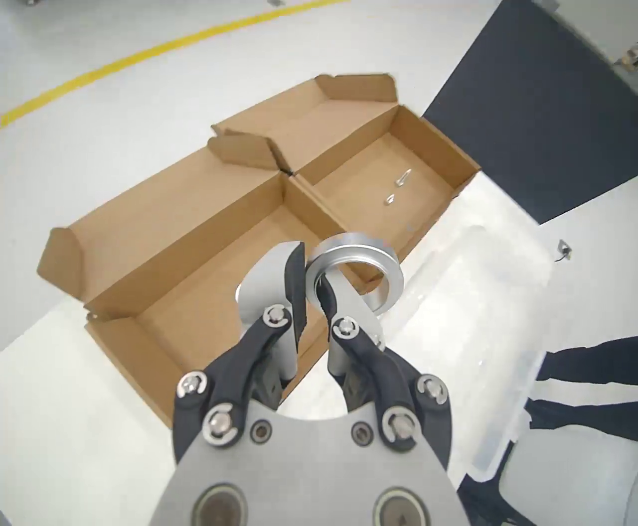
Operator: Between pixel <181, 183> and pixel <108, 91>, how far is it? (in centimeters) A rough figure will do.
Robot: 141 centimeters
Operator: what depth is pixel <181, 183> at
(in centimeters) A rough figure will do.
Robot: 47 centimeters
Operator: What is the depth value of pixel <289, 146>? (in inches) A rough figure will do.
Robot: 17 inches
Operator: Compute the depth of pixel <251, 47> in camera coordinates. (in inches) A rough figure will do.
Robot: 62 inches
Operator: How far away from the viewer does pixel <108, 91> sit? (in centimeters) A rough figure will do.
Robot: 122 centimeters
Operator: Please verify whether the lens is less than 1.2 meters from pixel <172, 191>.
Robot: yes
